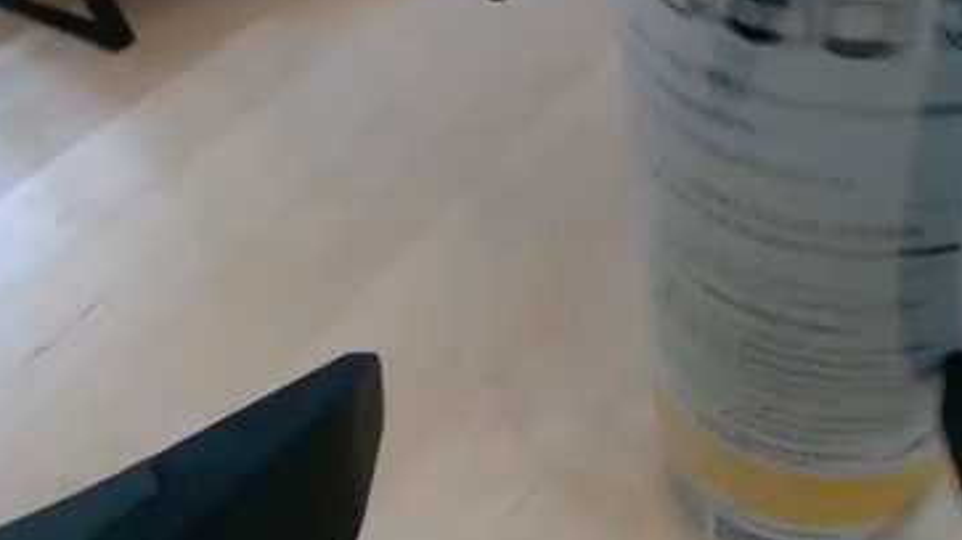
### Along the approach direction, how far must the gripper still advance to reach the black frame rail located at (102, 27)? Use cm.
~23.7 cm

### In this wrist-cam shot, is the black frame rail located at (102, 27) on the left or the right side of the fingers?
left

